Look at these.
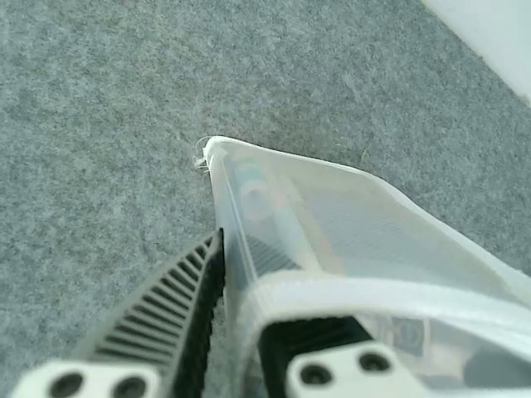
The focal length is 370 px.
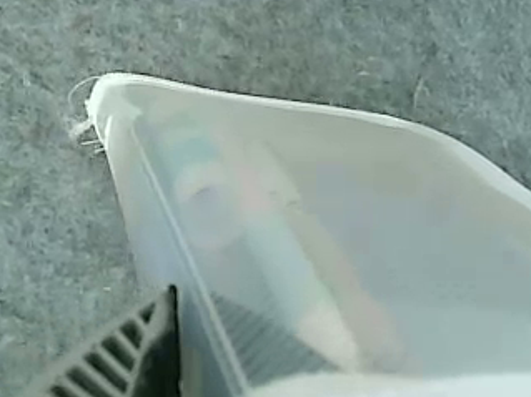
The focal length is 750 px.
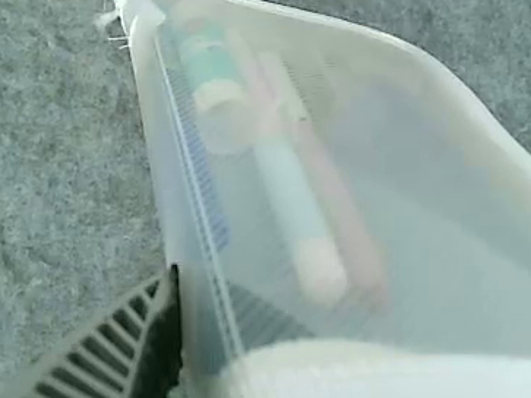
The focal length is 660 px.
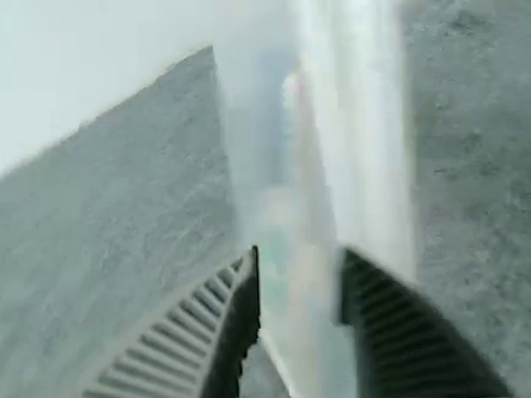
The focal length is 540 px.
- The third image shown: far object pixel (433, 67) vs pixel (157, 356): pixel (433, 67)
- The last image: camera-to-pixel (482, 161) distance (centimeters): 28.9
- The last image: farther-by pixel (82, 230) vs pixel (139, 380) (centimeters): 29.9
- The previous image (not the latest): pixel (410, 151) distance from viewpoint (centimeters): 27.2
